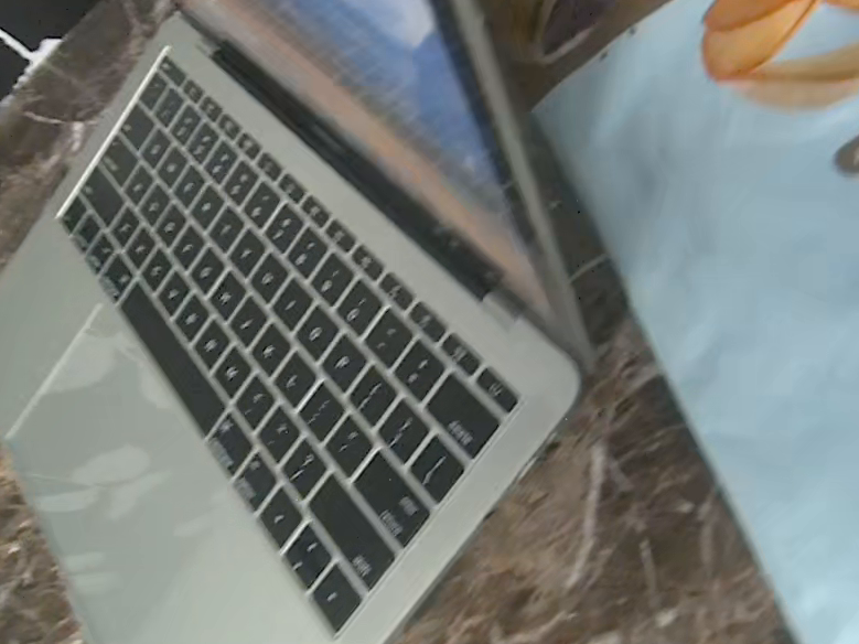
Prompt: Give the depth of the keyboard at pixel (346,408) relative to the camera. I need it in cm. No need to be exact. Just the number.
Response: 28

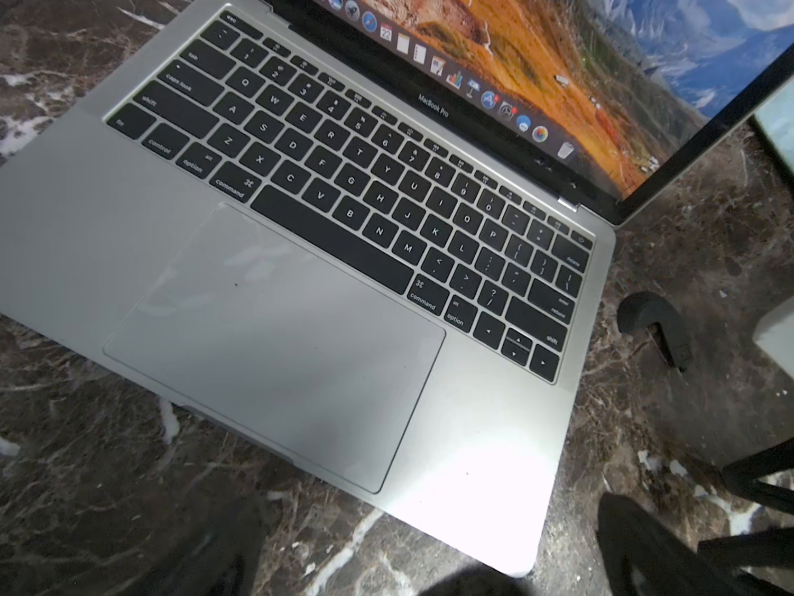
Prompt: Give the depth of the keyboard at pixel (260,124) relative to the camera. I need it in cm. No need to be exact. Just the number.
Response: 21

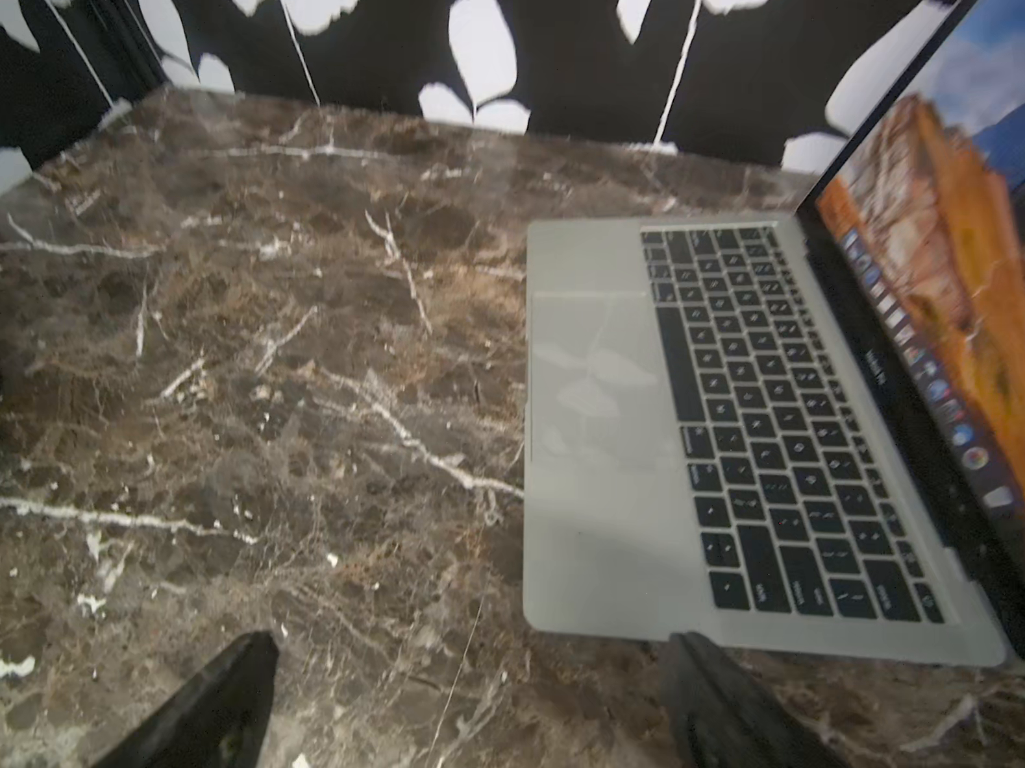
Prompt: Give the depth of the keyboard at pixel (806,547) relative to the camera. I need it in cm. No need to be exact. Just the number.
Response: 23

